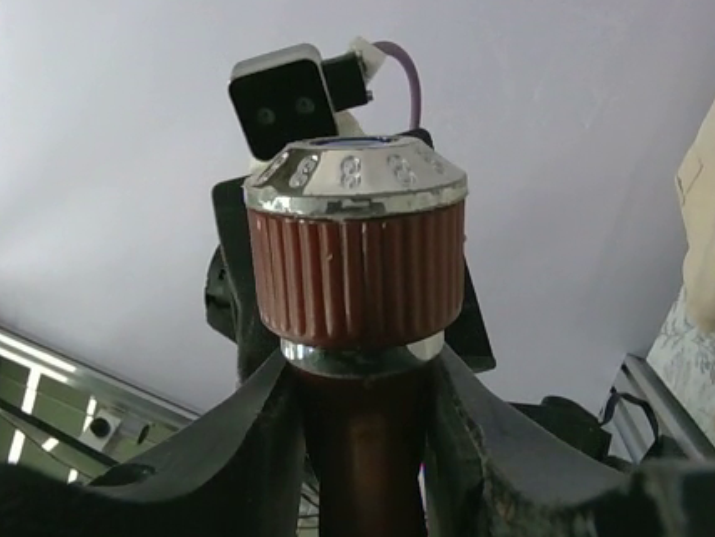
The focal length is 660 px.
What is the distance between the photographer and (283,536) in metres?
0.094

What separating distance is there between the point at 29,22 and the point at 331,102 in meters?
0.692

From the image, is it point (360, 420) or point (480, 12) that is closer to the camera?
point (360, 420)

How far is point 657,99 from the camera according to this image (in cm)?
69.6

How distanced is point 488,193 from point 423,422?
658mm

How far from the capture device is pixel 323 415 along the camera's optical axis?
0.361ft

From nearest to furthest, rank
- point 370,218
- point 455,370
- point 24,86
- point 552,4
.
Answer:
point 370,218 → point 455,370 → point 552,4 → point 24,86

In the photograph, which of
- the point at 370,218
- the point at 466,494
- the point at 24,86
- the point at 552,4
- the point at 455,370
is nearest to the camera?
the point at 466,494

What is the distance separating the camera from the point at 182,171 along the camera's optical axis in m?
0.810

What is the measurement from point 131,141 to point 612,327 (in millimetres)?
621

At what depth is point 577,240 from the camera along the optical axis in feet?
2.418

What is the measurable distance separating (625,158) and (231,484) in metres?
0.725

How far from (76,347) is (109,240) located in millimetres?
159

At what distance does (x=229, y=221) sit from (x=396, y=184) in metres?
0.177

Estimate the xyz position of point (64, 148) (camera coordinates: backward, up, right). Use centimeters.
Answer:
(-83.4, 15.3, -37.2)

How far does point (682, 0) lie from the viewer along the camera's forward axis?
67.5 cm

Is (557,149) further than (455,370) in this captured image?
Yes

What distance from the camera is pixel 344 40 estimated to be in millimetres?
747

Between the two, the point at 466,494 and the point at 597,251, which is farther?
the point at 597,251

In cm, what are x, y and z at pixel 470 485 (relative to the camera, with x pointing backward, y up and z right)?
(-6.9, -2.3, 1.2)

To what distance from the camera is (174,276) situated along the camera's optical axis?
2.747 feet

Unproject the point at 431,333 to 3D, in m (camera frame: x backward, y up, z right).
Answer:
(-0.107, -0.011, 0.012)

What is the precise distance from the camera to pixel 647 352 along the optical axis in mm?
742
